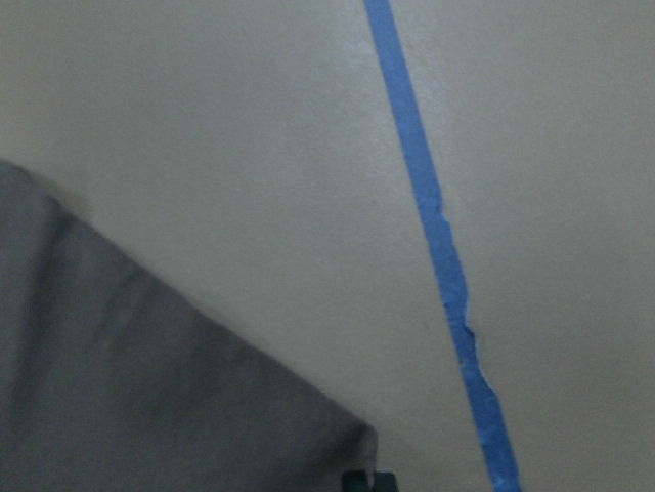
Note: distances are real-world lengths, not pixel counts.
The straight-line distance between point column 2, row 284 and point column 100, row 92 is 8.8 centimeters.
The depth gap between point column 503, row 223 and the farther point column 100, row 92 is 2.8 centimeters.
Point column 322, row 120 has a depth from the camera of 19.1 centimeters.
